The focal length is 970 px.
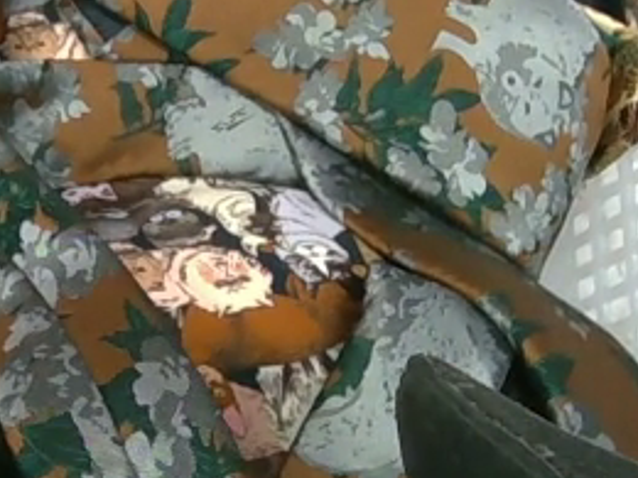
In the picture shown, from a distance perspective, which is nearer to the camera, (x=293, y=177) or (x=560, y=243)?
(x=293, y=177)

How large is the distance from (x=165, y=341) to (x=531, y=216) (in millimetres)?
121

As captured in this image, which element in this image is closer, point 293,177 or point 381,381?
point 381,381

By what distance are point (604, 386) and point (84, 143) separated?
0.13m

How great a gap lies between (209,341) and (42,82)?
84 millimetres

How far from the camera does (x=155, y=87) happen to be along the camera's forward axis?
238mm

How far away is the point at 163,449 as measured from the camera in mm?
158

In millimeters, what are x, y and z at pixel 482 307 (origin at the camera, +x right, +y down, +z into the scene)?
(32, 14, 203)

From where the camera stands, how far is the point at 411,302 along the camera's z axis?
0.668 feet

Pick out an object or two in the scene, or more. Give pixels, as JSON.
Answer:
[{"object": "long patterned fabric ties", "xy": [202, 153]}]

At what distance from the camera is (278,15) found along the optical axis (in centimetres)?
24.3

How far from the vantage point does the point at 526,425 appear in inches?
4.52

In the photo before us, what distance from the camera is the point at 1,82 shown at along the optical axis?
8.92 inches

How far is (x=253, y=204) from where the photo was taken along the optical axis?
0.733 ft

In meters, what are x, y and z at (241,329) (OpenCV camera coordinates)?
(-0.016, 0.018, 0.195)

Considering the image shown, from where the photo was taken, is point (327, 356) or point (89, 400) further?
point (327, 356)

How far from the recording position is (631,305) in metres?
0.28

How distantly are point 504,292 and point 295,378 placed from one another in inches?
1.86
